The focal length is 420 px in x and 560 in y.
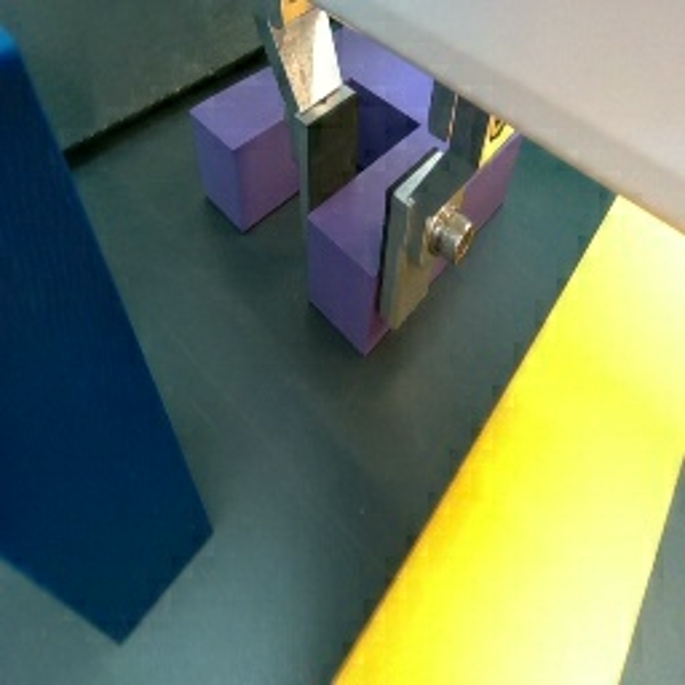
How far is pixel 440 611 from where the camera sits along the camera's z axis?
2.99 inches

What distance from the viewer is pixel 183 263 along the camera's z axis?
6.73 inches

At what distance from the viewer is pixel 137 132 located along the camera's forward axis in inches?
8.55

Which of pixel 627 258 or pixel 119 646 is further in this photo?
pixel 627 258

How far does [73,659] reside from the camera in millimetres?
103

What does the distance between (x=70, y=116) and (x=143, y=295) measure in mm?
88

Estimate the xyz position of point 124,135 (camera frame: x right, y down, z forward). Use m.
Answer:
(-0.109, -0.082, 0.215)

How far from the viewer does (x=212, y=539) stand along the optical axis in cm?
11.8

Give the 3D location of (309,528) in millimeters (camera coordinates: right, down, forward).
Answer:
(-7, 40, 121)

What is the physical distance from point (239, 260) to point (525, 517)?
0.423 ft

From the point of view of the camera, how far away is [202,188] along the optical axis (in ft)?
0.64

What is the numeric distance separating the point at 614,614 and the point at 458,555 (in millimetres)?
29

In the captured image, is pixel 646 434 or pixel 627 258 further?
pixel 627 258

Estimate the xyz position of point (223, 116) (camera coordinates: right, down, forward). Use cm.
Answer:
(-5.0, -7.7, 18.7)

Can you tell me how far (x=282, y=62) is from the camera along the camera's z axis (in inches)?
5.21

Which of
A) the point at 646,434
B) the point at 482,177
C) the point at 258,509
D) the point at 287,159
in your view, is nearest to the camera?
the point at 646,434

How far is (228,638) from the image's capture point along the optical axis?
0.11 metres

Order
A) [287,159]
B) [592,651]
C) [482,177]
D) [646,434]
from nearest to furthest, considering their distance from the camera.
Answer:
[592,651], [646,434], [482,177], [287,159]

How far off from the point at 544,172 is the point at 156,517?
0.21 metres

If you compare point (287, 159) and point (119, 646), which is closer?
point (119, 646)

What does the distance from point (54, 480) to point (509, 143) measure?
0.19 meters

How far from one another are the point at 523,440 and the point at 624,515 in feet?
0.07

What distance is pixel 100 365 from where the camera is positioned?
65 mm
